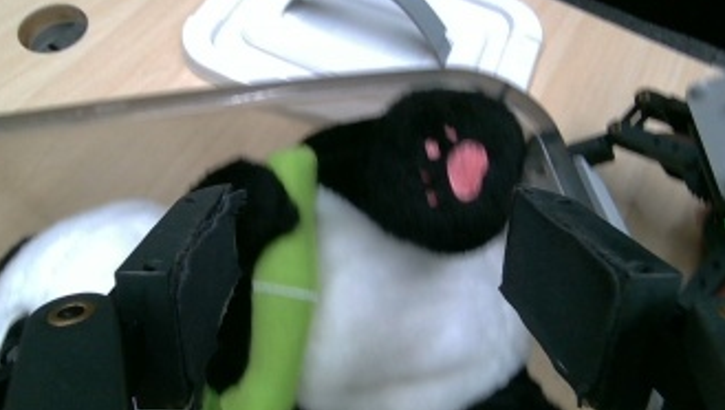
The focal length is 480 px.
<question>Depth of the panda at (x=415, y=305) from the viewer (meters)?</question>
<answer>0.16</answer>
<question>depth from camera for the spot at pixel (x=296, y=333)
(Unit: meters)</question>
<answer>0.13</answer>
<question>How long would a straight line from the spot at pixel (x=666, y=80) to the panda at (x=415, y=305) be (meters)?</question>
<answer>0.32</answer>
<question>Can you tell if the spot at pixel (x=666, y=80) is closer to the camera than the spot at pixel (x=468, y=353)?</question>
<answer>No</answer>
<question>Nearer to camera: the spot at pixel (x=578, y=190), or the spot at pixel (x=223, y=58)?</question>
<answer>spot at pixel (x=578, y=190)</answer>
